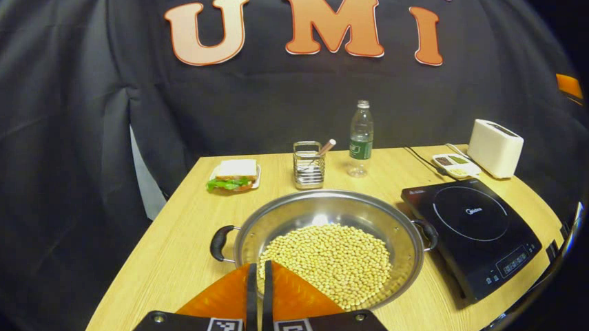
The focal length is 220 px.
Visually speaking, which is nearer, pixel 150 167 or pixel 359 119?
pixel 359 119

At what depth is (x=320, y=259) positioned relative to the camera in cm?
33.0

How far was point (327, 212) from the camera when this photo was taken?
41.3 centimetres

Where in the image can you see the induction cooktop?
(472, 233)

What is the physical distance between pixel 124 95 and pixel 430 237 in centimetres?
98.8

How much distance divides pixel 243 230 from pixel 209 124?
0.632m

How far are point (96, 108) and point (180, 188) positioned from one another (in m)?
0.438

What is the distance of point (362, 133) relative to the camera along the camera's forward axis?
1.838 ft

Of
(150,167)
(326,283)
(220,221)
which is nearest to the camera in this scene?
(326,283)

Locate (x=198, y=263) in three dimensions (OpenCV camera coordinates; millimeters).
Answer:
(-157, 195, 318)

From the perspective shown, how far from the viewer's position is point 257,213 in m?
0.357

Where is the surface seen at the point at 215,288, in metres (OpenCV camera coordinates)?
(-0.040, 0.079, 0.099)

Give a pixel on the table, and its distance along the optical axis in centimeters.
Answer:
(161, 271), 28.5 centimeters

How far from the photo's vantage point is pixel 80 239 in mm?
400

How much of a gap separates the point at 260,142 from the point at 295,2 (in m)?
0.632

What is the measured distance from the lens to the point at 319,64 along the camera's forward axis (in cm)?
69.9

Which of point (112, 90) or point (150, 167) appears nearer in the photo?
point (112, 90)

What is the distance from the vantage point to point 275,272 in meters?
0.125

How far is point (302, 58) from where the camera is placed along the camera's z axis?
0.686 metres
